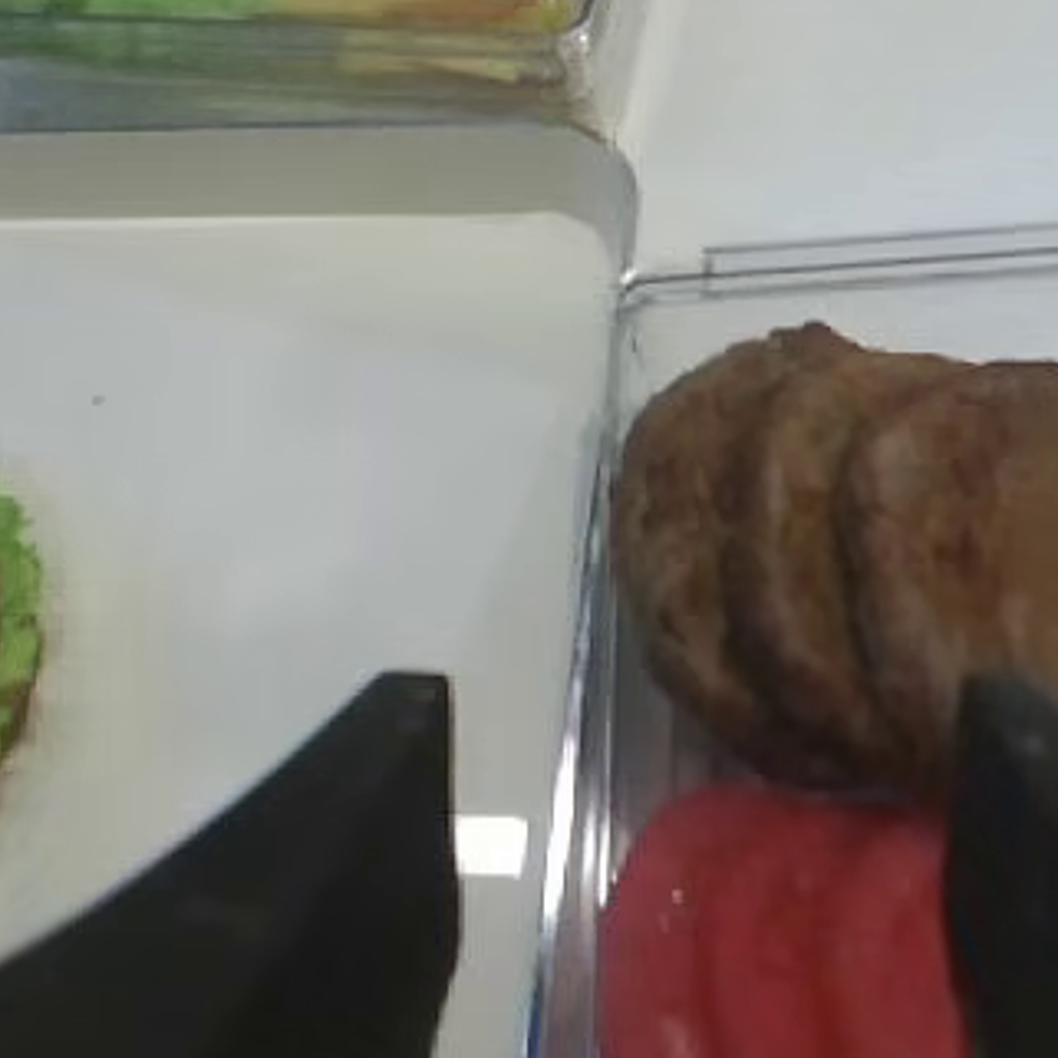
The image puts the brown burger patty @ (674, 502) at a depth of 12 inches.
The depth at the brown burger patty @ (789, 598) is 11 inches.
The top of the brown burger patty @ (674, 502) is 2 inches above the table.
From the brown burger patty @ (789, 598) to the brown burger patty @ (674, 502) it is 1 inch.
